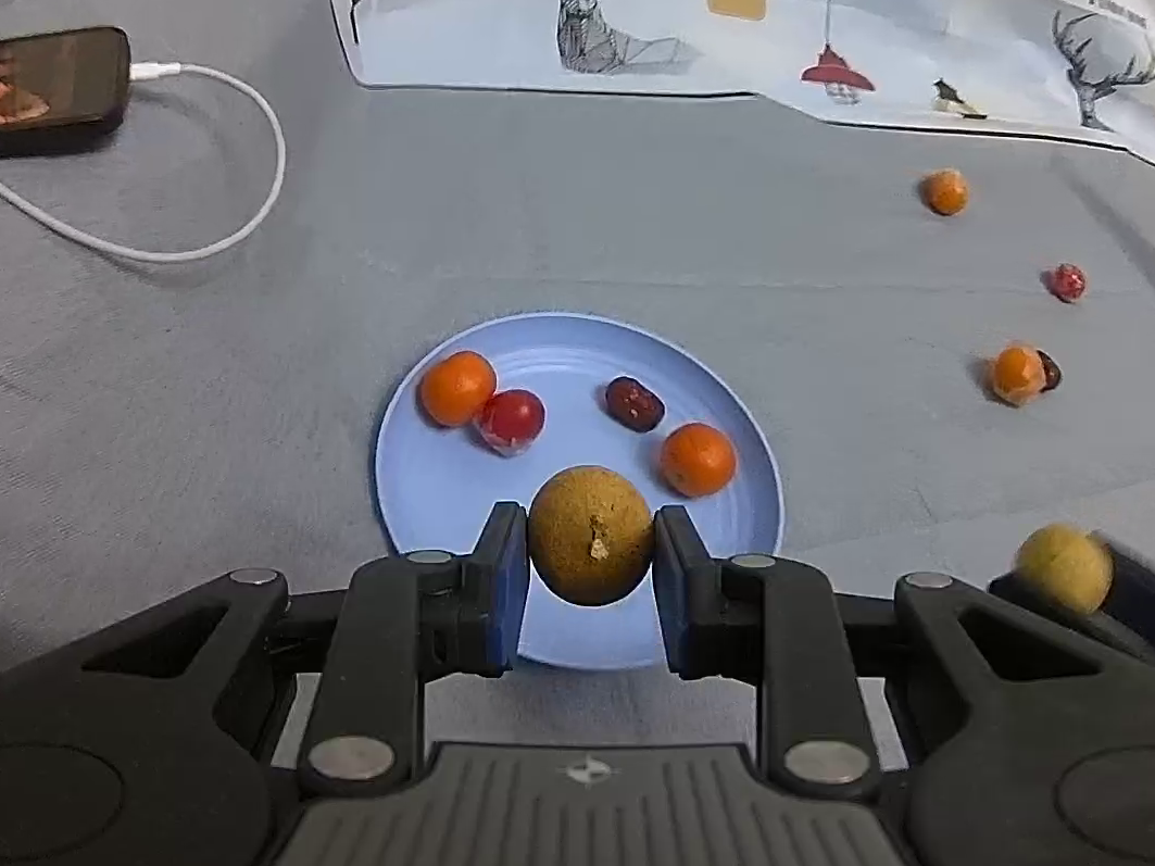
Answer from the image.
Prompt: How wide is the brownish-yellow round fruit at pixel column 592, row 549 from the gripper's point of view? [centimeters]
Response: It measures about 2.0 centimeters.

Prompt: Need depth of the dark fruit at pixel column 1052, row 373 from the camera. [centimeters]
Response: It's roughly 51.0 centimeters from the lens.

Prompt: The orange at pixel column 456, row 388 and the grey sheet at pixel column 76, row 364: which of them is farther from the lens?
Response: It would be the orange.

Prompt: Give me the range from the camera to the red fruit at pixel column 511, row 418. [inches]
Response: 15.1 inches, roughly.

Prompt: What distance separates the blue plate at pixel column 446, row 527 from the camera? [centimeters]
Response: Estimated at 35.8 centimeters.

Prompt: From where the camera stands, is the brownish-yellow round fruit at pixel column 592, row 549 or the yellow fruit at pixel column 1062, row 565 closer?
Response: Pretty sure it's the brownish-yellow round fruit.

